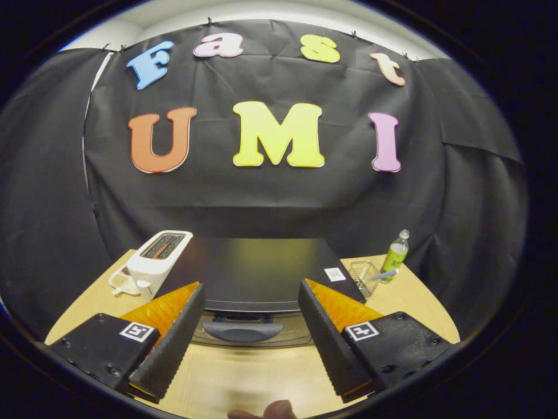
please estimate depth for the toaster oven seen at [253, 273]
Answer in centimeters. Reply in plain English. The z-distance from the camera to the toaster oven seen at [253, 273] is 29.2 cm.
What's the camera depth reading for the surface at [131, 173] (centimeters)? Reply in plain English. The image puts the surface at [131, 173] at a depth of 56.7 cm.
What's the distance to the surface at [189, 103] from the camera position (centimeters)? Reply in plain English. In camera coordinates, the surface at [189, 103] has a depth of 55.7 cm.
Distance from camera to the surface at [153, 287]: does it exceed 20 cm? Yes.
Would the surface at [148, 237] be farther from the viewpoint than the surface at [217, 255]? Yes.
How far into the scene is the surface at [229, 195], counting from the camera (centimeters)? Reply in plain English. The surface at [229, 195] appears at a camera distance of 66.6 cm.
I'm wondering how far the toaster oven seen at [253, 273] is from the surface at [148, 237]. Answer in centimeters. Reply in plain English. Straight-line distance, the surface at [148, 237] to the toaster oven seen at [253, 273]: 60.4 cm.
